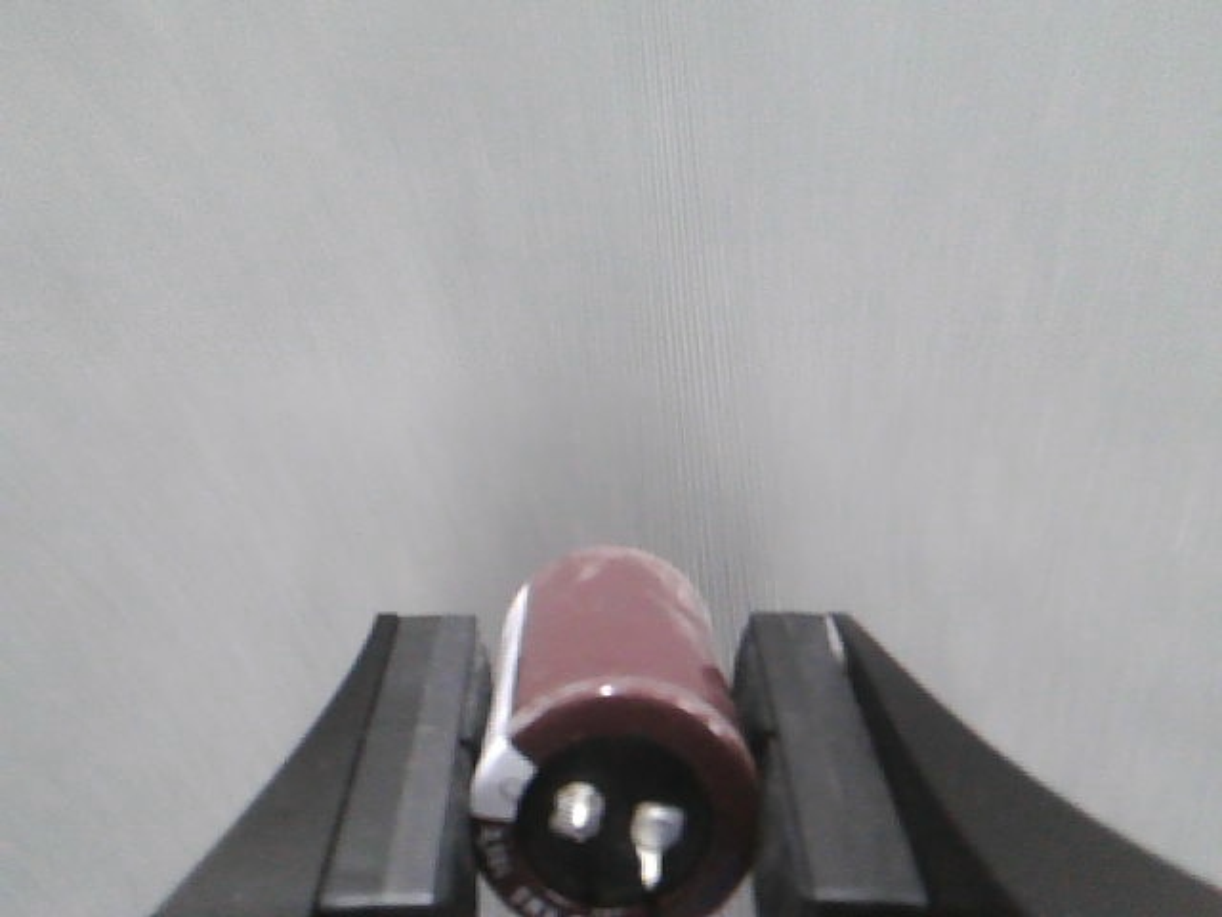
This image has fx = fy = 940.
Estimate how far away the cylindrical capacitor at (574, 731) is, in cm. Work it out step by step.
Physical size: about 2.5 cm
Edges: (487, 731), (737, 731)
Apparent size = 737 - 487 = 250 px
Distance from the camera = focal length * physical size / apparent size = 940 * 2.5 / 250 = 9.4 cm
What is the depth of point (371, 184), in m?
0.34
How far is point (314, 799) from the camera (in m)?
0.08
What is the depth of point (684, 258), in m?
0.33
